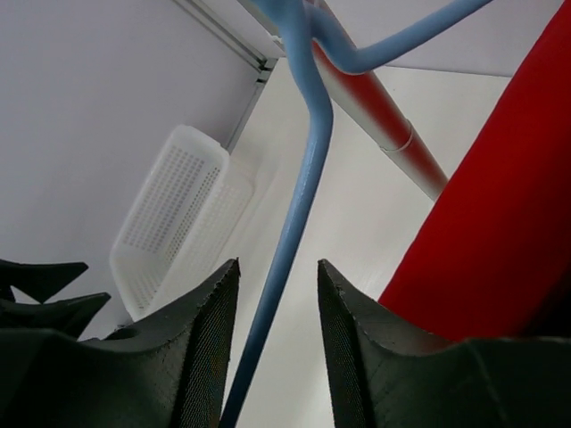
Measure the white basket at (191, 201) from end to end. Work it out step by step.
Real span ≈ 34.3 cm
Opposite edges: (132, 316), (219, 147)
Apparent span = sqrt((219 - 132)^2 + (316 - 147)^2) = 190 px
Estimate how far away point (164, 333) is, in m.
0.074
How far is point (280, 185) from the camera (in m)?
0.630
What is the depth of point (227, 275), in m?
0.124
